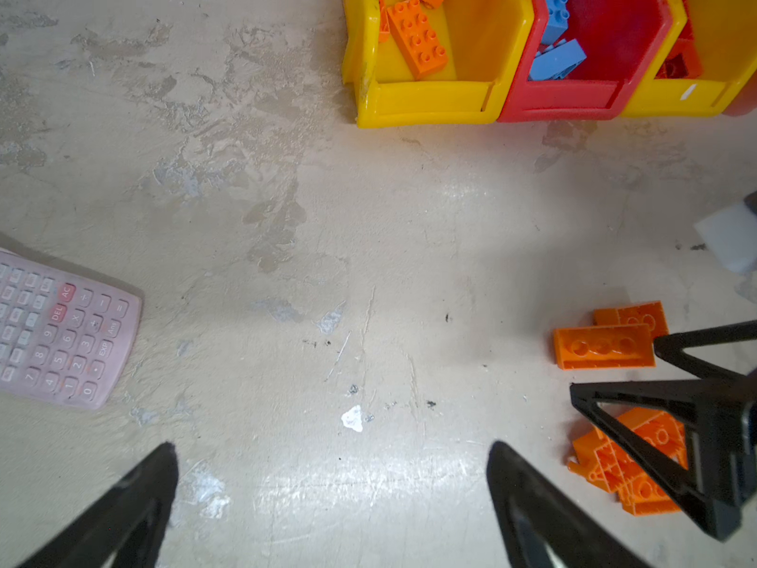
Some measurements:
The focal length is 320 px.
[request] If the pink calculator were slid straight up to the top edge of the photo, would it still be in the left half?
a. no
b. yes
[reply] b
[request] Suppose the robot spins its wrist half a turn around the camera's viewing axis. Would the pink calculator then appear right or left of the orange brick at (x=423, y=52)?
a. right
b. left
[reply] a
